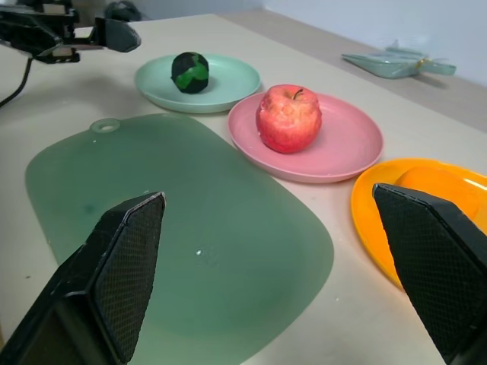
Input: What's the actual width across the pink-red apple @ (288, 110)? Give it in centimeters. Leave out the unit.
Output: 7.4
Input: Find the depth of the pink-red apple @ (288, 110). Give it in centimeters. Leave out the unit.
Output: 32.8
